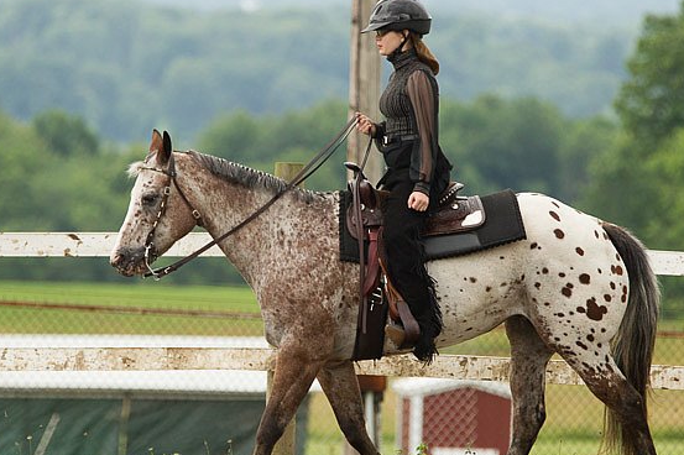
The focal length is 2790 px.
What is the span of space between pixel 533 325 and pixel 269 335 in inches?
62.1

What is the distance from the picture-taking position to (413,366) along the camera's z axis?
16583 mm

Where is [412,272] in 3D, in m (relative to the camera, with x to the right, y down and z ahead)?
(0.36, 0.23, 14.39)

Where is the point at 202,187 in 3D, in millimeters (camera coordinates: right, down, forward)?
(-748, -215, 14946)

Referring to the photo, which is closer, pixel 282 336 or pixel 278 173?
pixel 282 336

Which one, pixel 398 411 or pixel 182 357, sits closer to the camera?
pixel 182 357

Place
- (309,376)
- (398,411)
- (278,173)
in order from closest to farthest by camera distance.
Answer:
(309,376), (278,173), (398,411)

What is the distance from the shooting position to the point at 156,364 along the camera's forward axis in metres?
16.3

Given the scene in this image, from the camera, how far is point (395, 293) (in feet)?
47.6

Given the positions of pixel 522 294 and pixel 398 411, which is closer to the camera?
pixel 522 294

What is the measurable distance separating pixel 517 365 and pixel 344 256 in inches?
60.8

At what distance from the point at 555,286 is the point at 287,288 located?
1.46 m

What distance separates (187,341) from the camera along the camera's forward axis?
114ft

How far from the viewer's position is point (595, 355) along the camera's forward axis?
49.0 feet

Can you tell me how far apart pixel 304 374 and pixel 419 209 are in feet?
3.43

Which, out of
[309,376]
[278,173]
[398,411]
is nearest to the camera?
[309,376]

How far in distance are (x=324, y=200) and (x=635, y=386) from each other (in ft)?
6.62

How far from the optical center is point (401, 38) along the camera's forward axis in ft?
48.6

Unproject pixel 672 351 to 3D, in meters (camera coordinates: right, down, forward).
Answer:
(4.38, 1.65, 36.99)

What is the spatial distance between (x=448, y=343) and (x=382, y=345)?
60cm

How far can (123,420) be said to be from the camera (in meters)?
27.2

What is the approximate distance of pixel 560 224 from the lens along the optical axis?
49.1 feet

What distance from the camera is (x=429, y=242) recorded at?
1468cm
